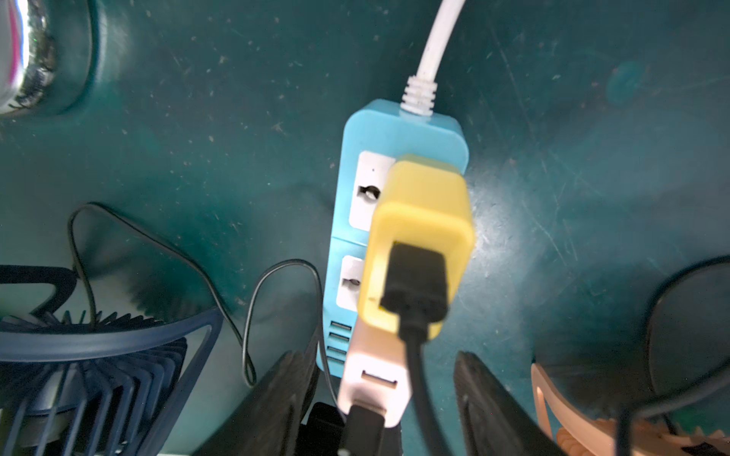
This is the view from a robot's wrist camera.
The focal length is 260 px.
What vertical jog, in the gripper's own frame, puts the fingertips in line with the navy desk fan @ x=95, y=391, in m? The up/down move of the end effector in its own frame that lines it up with the navy desk fan @ x=95, y=391 is 0.060 m down.
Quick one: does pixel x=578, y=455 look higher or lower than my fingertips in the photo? Pixel x=578, y=455 is lower in the photo.
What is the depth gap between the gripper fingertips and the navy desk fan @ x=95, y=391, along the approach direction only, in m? About 0.029 m along the axis.
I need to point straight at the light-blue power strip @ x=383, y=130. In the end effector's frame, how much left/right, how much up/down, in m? You'd move 0.005 m to the right and 0.075 m up.
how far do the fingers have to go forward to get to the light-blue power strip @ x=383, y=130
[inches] About 1.2 in along the axis.
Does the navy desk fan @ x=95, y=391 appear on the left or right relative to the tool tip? That's left.
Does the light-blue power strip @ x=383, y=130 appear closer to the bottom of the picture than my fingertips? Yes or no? No.
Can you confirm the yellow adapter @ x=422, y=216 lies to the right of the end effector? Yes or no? yes
